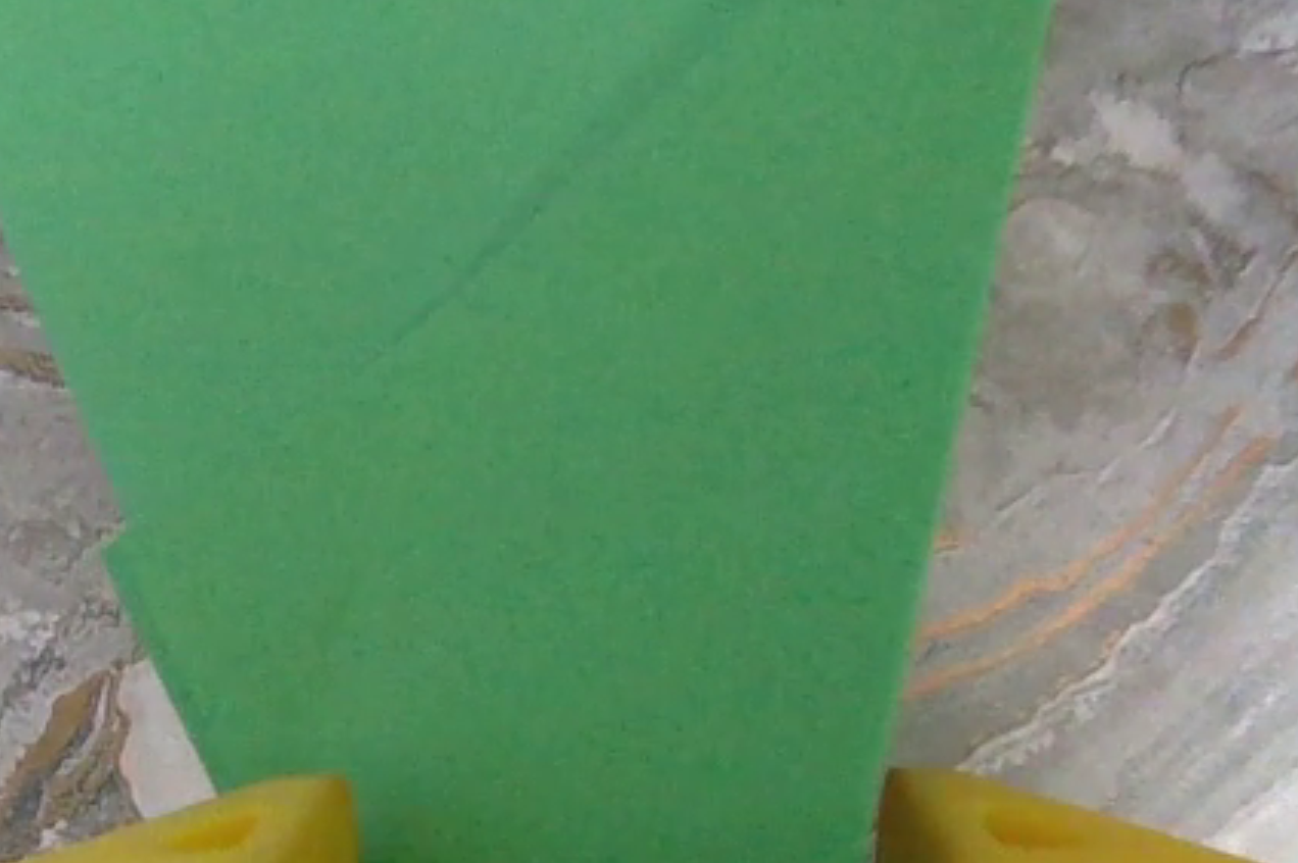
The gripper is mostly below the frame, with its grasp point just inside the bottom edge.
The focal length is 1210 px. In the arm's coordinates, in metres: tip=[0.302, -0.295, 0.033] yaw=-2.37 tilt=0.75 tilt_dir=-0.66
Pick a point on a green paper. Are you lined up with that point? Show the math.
Green paper: at (518, 420)
Where the gripper would land, going straight down: (610, 842)
Gap right in the picture: about -0.005 m
Gap up in the picture: about 0.032 m
Picture right, in the arm's axes = (cos(yaw), sin(yaw)) = (cos(-2.37), sin(-2.37)) = (-0.717, -0.697)
Picture up, in the arm's axes = (-sin(yaw), cos(yaw)) = (0.697, -0.717)
Move = gap right * picture right + gap up * picture up = -0.005 * (-0.717, -0.697) + 0.032 * (0.697, -0.717) = (0.026, -0.019) m
New position = tip + move = (0.302, -0.295) + (0.026, -0.019) = (0.328, -0.314) m
Distance to move = sqrt(0.026^2 + (-0.019)^2) = 0.032 m
Lined up (within 0.02 m)? 0.032 >= 0.02, so no
